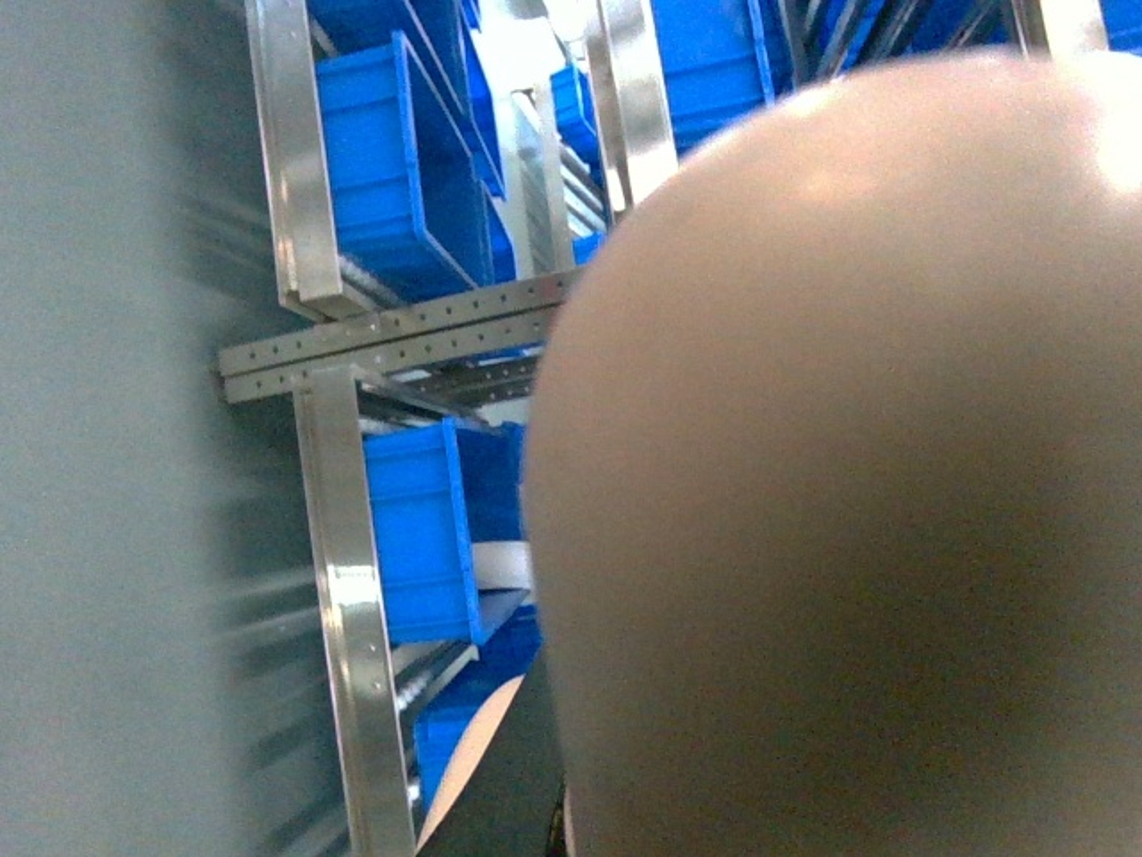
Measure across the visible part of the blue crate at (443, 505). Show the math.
True size ≈ 32.8 cm
Endpoints: (442, 422), (447, 638)
Apparent size = √((447 − 442)² + (638 − 422)²) = 216 px
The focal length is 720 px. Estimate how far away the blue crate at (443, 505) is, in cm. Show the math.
Distance = focal length × true size / apparent size = 720 × 32.8 / 216 = 109.3 cm
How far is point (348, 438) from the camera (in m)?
1.096
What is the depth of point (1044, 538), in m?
0.050
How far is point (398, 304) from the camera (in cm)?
133.2
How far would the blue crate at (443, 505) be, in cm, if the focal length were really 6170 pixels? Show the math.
Distance = focal length × true size / apparent size = 6170 × 32.8 / 216 = 936.9 cm
